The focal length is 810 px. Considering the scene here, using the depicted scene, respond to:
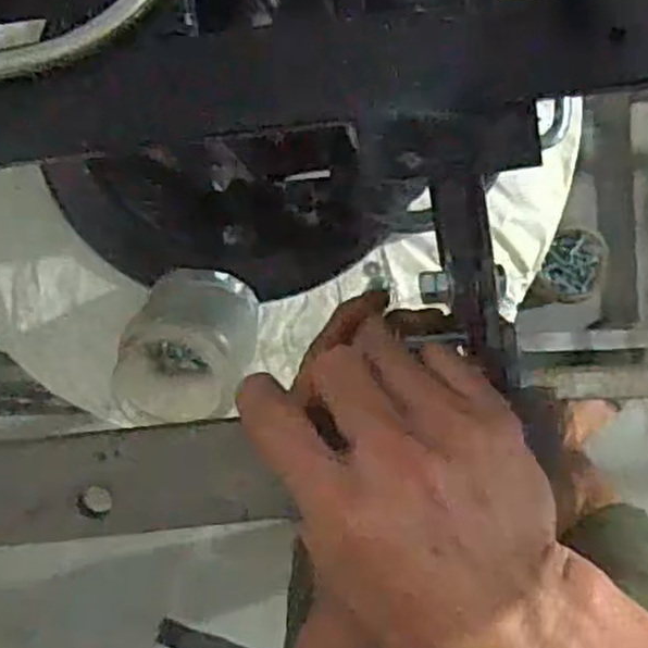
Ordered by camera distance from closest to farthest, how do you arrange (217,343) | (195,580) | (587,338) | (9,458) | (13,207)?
(9,458) → (217,343) → (13,207) → (587,338) → (195,580)

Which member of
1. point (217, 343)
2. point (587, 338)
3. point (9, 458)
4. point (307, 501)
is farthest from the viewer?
point (587, 338)

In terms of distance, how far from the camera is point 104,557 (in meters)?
1.556

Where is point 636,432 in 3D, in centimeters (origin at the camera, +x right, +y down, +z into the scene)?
(51.9, 17.7, 135.1)

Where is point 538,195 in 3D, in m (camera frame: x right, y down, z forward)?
(0.201, -0.121, 0.745)

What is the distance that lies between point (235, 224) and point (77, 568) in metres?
1.052

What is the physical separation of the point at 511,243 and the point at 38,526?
0.538m

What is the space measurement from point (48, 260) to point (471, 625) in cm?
58.2

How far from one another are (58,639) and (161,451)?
4.572 feet

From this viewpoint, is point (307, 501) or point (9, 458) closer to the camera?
point (307, 501)

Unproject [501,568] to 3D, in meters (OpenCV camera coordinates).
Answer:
(0.060, 0.082, 0.280)

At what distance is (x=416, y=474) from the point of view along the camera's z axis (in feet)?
0.868

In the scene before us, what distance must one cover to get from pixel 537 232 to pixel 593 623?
1.700ft

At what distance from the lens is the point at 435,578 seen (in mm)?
272

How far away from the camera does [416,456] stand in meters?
0.263

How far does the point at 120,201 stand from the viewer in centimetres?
68.2

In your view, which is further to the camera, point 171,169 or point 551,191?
point 551,191

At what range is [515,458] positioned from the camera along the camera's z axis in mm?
293

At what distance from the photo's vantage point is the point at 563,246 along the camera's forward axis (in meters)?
1.295

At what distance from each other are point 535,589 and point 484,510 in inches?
1.35

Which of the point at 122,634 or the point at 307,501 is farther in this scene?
the point at 122,634

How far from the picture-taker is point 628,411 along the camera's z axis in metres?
1.346

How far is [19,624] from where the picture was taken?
1.569m
